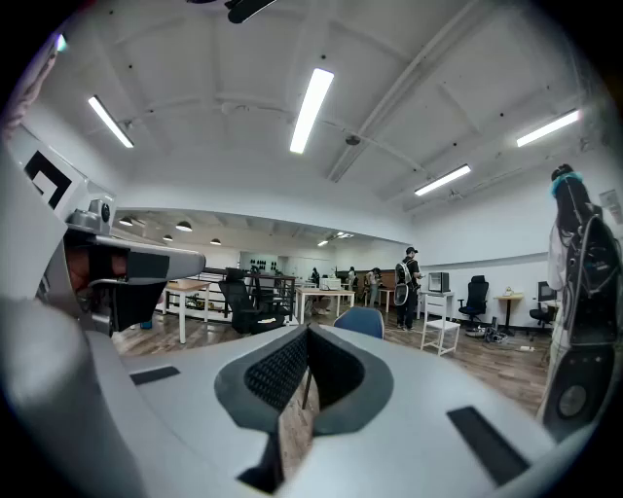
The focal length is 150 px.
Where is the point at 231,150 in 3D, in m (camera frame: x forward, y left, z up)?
(2.539, 1.716, 2.130)

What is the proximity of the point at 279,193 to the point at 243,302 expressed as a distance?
2120 mm

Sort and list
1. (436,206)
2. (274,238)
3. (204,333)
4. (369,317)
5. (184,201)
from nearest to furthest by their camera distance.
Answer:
(369,317), (204,333), (184,201), (436,206), (274,238)

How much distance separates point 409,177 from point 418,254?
2135 mm

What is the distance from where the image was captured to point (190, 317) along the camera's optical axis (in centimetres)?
205.1

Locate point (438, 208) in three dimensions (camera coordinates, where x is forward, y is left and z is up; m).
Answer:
(3.048, -3.286, 1.084)

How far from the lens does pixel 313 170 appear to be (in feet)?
10.11

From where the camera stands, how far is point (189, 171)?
2288 millimetres

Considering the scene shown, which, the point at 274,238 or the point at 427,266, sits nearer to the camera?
the point at 427,266

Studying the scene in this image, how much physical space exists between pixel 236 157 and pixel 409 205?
4530mm

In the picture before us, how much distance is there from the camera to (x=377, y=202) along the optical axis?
3.52 metres

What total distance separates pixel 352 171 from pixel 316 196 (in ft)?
3.28

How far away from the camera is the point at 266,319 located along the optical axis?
5.201 feet

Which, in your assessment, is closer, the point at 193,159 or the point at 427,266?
the point at 193,159

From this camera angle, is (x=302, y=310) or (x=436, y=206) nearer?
(x=302, y=310)

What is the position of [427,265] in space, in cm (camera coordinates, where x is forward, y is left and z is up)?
(334.6, -311.3, -39.8)

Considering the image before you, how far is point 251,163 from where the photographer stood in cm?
268.4

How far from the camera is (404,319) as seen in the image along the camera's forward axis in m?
2.63

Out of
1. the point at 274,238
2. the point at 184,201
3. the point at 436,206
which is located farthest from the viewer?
the point at 274,238

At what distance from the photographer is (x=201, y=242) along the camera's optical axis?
521.9 cm

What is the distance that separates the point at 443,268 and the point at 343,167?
3.46 meters

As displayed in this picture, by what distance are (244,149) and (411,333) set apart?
16.041ft

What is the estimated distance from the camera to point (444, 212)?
2903 millimetres
